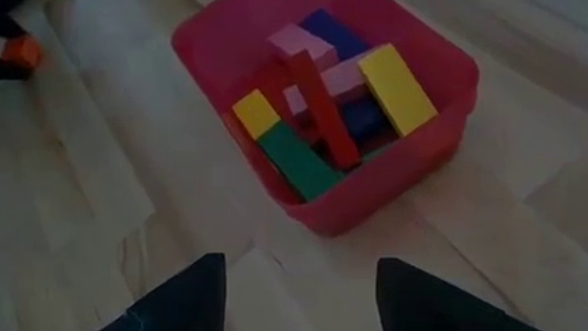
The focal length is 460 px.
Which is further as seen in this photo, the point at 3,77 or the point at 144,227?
the point at 3,77

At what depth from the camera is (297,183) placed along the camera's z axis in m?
0.286

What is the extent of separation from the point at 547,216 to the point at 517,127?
60 mm

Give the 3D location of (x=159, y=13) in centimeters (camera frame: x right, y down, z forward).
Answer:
(-13.7, -15.3, 46.8)

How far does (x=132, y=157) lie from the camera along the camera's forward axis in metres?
0.383

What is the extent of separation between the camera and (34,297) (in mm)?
342

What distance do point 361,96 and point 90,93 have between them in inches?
10.82

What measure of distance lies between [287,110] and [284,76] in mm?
39

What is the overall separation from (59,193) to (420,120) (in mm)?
303

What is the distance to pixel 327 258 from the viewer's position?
288 millimetres

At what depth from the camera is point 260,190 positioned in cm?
32.8

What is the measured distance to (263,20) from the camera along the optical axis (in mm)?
363

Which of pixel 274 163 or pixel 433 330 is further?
pixel 274 163

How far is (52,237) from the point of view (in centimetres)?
36.7

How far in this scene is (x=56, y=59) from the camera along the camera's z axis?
48.9 cm

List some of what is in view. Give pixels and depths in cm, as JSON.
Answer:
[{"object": "longest blocks", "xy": [324, 107], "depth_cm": 28.8}]

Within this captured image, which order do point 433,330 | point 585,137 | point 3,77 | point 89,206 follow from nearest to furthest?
point 433,330, point 585,137, point 89,206, point 3,77

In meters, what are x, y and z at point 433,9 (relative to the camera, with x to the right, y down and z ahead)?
(0.103, -0.117, 0.362)
